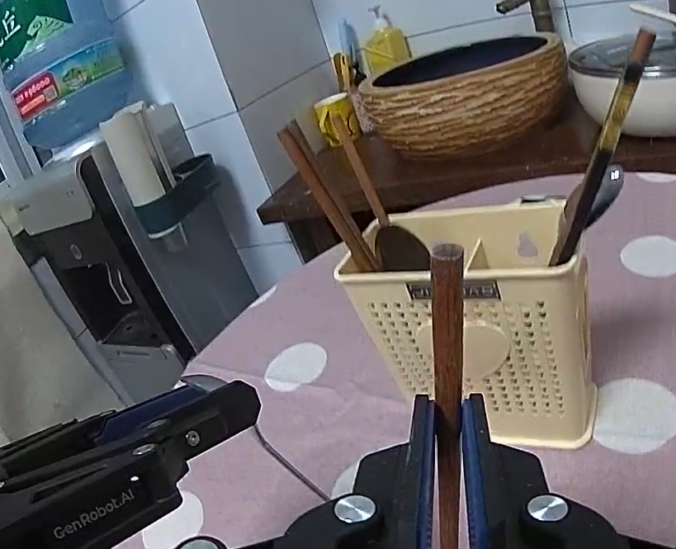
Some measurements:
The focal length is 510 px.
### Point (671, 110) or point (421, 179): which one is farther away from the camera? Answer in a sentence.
Between point (671, 110) and point (421, 179), the object deeper in the scene is point (421, 179).

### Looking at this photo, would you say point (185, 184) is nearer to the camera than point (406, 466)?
no

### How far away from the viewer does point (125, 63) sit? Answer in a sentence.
Seen from the camera, point (125, 63) lies at a depth of 988 mm.

